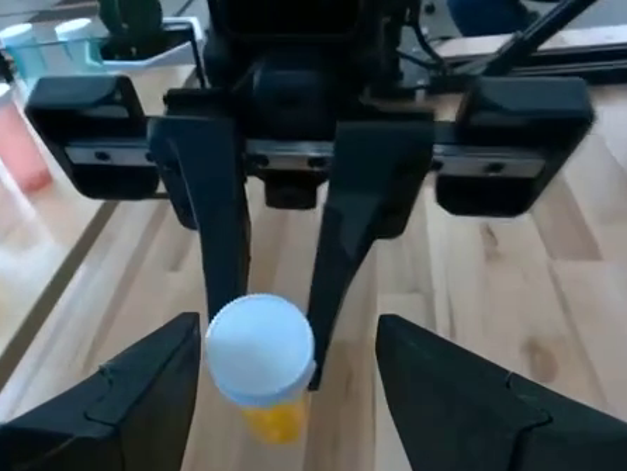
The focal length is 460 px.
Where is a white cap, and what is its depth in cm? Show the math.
Pixel: (260, 342)
Opposite edges: (260, 294), (260, 405)
Size in pixels = 405 − 294 = 111 px
Real size ≈ 2.7 cm
Depth = focal length × real size ÷ size in pixels = 460 × 2.7 ÷ 111 = 11.2 cm
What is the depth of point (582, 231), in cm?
38.3
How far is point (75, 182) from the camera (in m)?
0.196
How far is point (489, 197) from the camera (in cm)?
17.0
